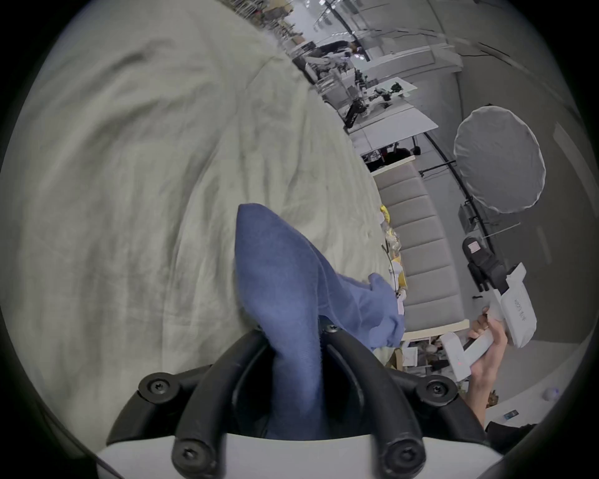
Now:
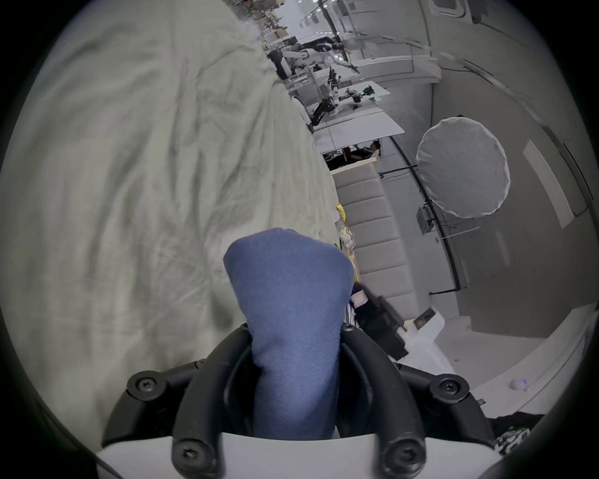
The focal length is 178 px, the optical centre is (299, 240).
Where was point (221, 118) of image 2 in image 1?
[275, 126]
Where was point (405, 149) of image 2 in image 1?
[440, 144]
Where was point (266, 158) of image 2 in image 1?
[317, 162]
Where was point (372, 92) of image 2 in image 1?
[399, 88]
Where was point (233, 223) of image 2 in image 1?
[299, 223]
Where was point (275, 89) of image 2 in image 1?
[311, 95]
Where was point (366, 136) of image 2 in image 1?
[400, 135]
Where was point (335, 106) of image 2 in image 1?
[366, 106]
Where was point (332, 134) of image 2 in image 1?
[367, 135]
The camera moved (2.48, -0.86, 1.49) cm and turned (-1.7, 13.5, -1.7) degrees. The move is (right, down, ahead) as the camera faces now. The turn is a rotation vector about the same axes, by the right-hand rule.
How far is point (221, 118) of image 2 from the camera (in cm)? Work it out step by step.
Same point in image 1: (275, 126)
Lens distortion: too large to triangulate
Depth by eye ≈ 18.7 cm
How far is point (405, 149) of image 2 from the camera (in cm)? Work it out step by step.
Same point in image 1: (440, 144)
Lens distortion: too large to triangulate
Depth by eye ≈ 675.0 cm
